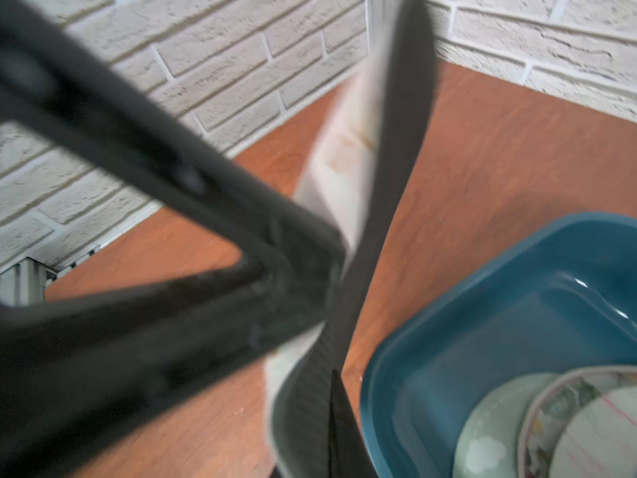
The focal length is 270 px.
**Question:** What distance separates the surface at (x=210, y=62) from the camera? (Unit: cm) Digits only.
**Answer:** 42.0

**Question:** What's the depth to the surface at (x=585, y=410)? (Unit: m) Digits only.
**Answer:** 0.177

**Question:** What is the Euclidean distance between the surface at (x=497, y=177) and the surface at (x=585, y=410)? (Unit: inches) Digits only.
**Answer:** 8.8

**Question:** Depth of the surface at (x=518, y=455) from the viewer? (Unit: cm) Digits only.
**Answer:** 18.4

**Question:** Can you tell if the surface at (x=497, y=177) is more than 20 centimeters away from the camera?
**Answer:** yes

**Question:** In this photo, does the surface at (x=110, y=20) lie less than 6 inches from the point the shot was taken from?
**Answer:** no

